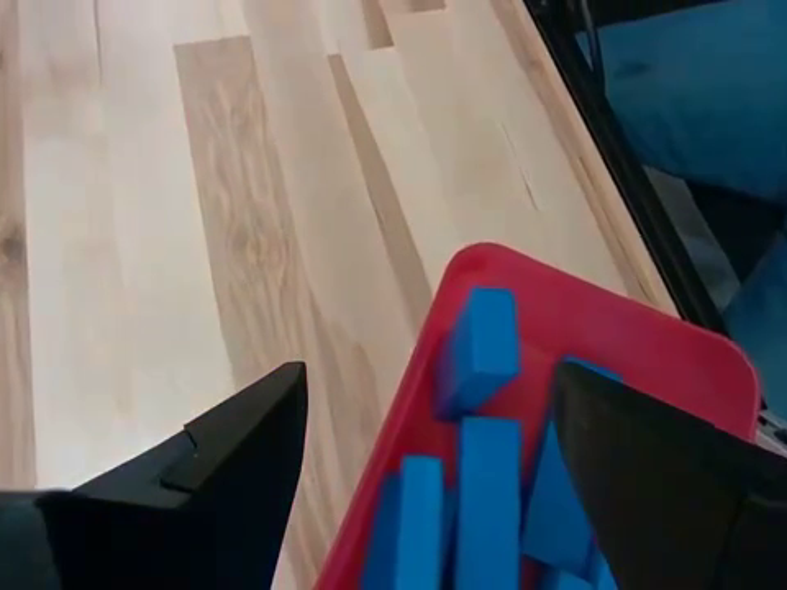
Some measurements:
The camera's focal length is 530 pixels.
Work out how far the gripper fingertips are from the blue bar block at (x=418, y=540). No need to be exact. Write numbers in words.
Four inches.
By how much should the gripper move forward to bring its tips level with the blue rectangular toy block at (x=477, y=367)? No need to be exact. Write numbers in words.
Two inches.
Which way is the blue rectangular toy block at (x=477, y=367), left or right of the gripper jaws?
Right.
